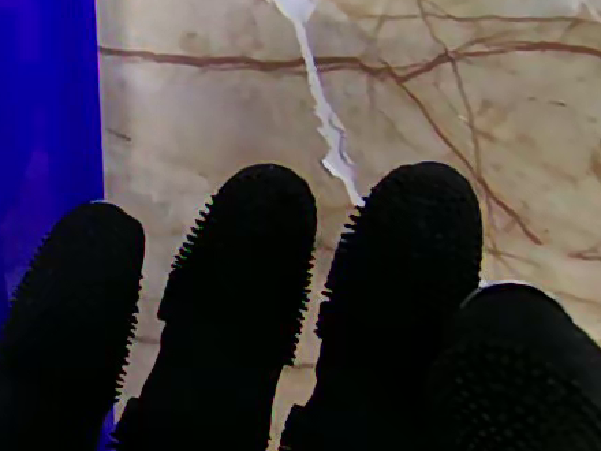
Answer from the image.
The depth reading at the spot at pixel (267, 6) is 13.0 cm.
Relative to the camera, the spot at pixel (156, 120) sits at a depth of 14.7 cm.
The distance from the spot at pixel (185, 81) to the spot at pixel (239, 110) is 1.2 cm.
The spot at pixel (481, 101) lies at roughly 12.6 cm from the camera.
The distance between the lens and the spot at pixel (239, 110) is 14.0 cm.
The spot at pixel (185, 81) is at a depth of 14.1 cm.
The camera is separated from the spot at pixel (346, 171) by 13.9 cm.
